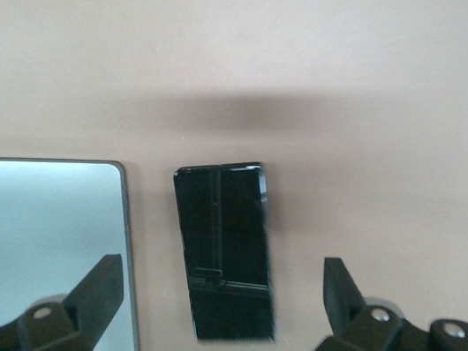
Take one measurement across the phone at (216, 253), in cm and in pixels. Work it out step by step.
True span ~ 7.1 cm
Endpoints: (184, 256), (268, 250)
Apparent span = sqrt((268 - 184)**2 + (256 - 250)**2) = 84 px
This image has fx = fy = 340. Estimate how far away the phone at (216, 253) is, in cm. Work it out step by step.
Depth = focal length * true span / apparent span = 340 * 7.1 / 84 = 28.7 cm
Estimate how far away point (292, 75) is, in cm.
26.3
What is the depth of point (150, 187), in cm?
29.0
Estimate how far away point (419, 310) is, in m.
0.293
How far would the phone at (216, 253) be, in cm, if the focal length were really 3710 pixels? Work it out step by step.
Depth = focal length * true span / apparent span = 3710 * 7.1 / 84 = 313.6 cm
